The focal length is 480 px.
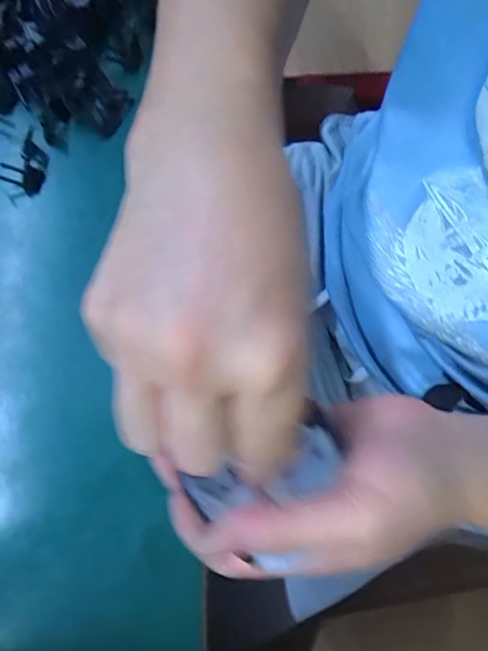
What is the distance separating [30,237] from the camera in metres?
0.331

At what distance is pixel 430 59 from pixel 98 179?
22.6 cm

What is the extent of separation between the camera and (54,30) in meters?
0.357

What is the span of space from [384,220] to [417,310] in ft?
0.215

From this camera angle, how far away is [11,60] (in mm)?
353

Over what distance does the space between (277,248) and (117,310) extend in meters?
0.057

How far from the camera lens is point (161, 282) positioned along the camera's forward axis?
0.152 m

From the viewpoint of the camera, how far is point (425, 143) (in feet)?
0.984

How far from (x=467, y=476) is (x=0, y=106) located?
392mm

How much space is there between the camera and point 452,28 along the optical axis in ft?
0.844

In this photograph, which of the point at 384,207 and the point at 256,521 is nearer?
the point at 256,521

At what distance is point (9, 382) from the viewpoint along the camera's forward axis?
0.302m

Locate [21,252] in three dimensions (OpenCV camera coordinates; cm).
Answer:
(-15.5, -5.1, 32.9)

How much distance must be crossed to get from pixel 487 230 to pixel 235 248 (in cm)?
20.4

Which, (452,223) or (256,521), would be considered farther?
(452,223)

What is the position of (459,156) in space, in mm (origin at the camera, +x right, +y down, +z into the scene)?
(130, -102, 294)

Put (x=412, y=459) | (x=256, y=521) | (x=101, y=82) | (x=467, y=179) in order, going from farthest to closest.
(x=101, y=82) > (x=467, y=179) > (x=412, y=459) > (x=256, y=521)

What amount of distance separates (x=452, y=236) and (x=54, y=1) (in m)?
0.350

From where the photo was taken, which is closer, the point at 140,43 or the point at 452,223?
the point at 452,223

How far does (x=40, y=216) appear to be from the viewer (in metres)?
0.335

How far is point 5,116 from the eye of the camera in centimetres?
35.9

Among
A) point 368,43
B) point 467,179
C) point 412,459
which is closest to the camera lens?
point 412,459

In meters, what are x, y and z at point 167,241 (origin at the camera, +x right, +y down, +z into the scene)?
(-0.025, -0.028, 0.157)
